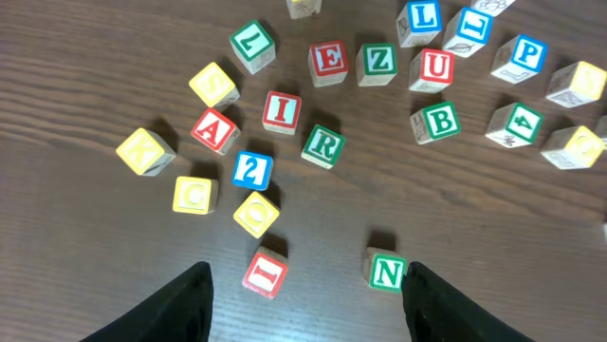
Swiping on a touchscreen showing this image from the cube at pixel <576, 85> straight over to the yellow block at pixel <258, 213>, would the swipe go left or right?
left
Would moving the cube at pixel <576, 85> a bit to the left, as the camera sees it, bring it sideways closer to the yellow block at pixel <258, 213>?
yes
